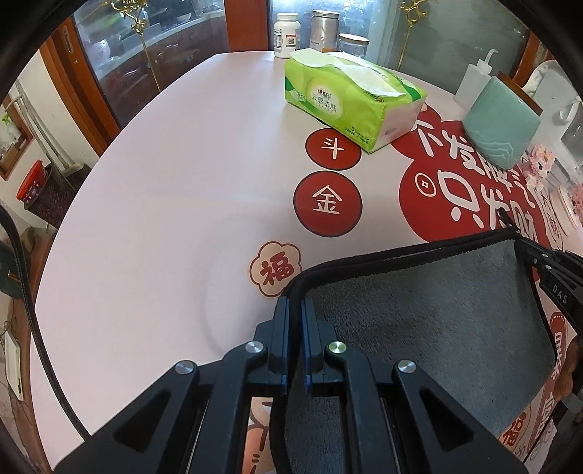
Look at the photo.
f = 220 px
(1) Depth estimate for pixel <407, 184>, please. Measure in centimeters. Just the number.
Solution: 18.7
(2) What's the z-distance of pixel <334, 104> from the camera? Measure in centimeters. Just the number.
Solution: 18.5
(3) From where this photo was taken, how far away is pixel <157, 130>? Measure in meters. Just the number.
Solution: 0.225
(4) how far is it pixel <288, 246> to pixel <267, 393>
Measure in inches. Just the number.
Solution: 4.3
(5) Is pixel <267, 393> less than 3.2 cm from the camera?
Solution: No
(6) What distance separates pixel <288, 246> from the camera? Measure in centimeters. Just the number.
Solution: 16.0
